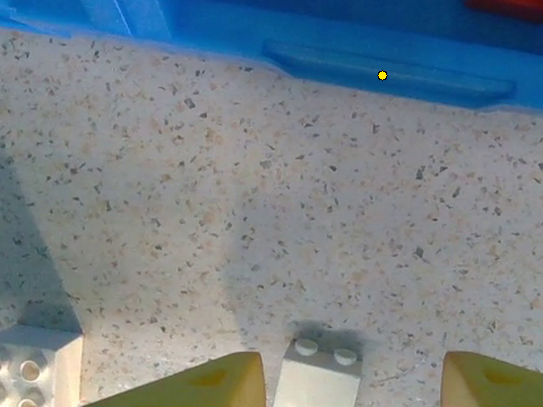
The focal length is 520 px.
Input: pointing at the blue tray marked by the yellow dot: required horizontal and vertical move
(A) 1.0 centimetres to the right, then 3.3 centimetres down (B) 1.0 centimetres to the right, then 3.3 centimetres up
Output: (B)
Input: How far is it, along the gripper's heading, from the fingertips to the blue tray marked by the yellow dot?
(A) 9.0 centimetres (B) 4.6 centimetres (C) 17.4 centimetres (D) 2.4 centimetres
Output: (A)
